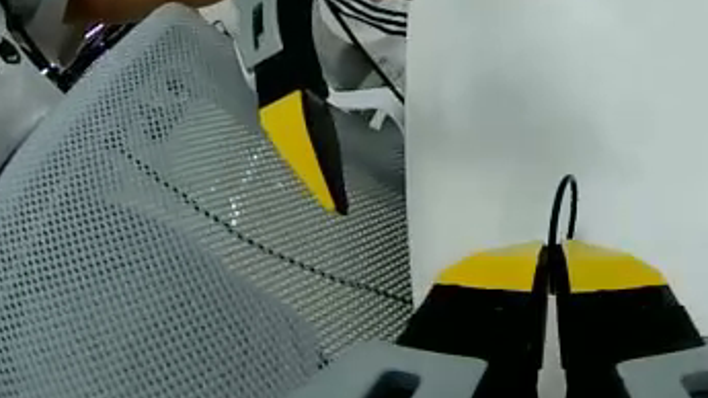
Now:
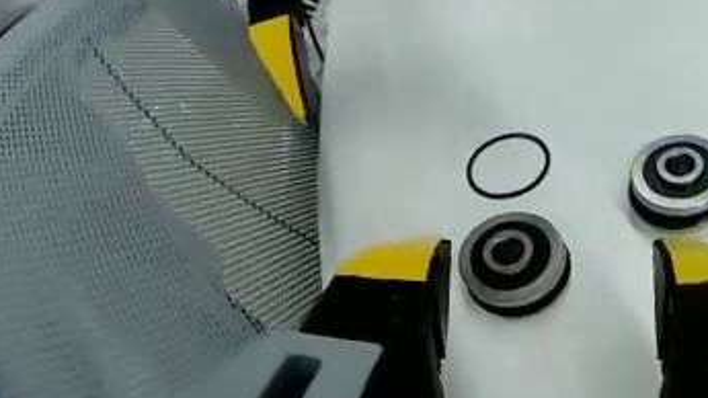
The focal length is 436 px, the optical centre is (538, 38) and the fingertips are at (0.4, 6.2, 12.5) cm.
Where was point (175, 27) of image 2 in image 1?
[214, 104]
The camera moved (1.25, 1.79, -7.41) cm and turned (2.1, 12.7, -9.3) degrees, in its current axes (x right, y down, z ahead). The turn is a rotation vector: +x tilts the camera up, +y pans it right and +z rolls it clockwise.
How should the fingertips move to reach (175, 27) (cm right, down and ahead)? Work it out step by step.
Same point in image 1: (214, 104)
Lens distortion: too large to triangulate
Estimated depth ≈ 21.4 cm
Right of the camera ≈ -24.0 cm
Down from the camera ≈ -0.7 cm
Offset = (right, down, depth) - fingertips = (-24.0, -0.7, 21.4) - (0.4, 6.2, 12.5) = (-24.4, -6.9, 8.9) cm
If I closed now, would that point be between the fingertips? no
